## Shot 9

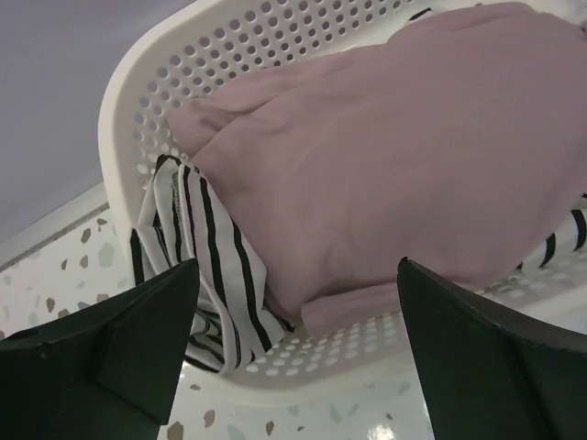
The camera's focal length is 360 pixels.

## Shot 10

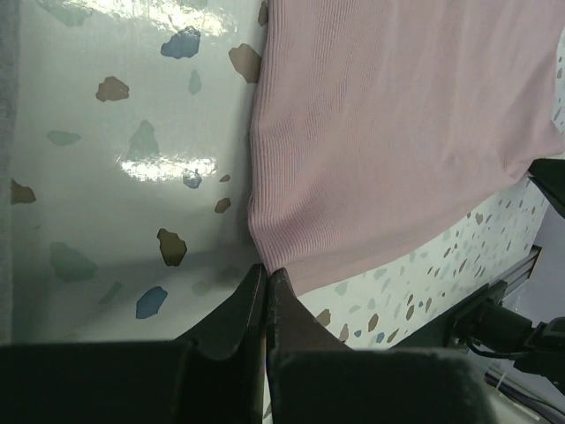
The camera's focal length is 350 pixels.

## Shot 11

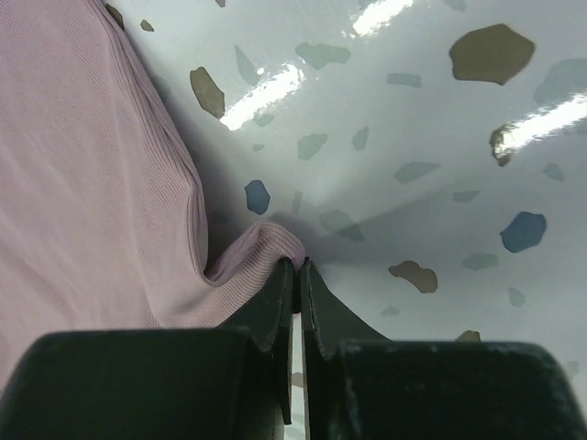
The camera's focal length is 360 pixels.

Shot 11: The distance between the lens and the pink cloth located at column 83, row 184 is 0.19 metres.
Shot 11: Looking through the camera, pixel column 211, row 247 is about 0.18 metres away.
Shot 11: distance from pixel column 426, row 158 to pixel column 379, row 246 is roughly 0.04 metres
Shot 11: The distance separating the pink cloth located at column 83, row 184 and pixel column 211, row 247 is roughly 0.08 metres.
